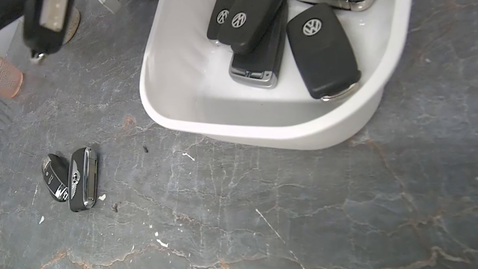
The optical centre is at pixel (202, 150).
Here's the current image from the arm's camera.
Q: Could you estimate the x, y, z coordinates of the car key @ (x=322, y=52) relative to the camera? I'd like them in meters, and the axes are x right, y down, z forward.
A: (0.083, -0.061, 0.184)
